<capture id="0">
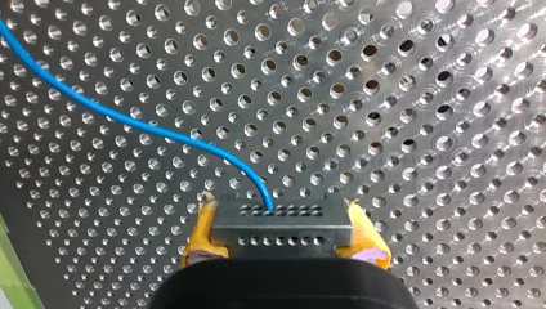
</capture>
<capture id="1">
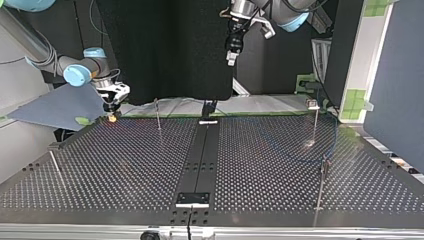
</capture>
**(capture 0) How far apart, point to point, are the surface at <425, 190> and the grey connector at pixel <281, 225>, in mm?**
172 mm

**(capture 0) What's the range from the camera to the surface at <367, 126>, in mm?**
244 mm

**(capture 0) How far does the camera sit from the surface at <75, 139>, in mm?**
295 mm

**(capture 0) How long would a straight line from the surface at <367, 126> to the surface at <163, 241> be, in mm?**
193 mm

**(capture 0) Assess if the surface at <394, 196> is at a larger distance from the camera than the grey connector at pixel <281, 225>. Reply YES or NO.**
YES

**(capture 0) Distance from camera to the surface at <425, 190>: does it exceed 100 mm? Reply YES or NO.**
YES

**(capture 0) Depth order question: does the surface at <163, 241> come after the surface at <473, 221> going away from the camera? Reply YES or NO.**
YES

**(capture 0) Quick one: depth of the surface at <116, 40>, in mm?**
252 mm

